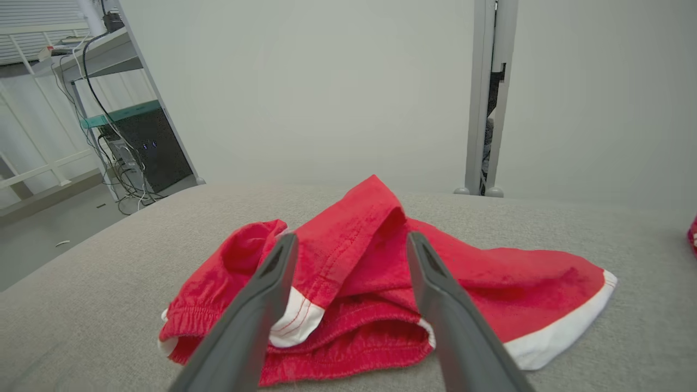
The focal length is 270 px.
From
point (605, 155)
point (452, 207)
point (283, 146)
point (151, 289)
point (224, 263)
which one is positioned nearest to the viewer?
point (224, 263)

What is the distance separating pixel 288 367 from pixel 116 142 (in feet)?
4.395

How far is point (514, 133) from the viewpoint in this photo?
51.6 cm

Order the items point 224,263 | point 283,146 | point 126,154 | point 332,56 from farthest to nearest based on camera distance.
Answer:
point 126,154 > point 283,146 > point 332,56 > point 224,263

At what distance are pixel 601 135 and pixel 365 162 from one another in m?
0.460

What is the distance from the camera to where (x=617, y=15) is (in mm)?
370

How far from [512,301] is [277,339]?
6.04 inches

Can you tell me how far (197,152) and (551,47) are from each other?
984 mm

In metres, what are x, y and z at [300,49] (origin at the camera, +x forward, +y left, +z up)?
(0.604, 0.104, 0.332)

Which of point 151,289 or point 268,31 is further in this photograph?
point 268,31

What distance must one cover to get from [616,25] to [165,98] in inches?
43.27

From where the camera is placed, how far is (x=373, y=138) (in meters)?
0.640

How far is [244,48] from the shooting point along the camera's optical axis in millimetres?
657

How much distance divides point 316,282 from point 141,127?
1336 millimetres

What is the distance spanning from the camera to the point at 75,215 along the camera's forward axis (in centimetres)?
117.0

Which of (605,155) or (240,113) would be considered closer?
(605,155)

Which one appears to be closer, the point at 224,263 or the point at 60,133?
the point at 224,263

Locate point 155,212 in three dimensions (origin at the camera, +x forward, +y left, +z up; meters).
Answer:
(0.495, 0.355, -0.030)

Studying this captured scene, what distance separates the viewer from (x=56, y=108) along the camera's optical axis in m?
1.311

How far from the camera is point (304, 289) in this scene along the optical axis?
0.564ft

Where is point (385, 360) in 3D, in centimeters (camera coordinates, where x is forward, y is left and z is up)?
(16.7, -2.4, -10.3)

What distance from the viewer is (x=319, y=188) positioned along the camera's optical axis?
1.610 feet

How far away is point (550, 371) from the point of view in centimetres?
16.1
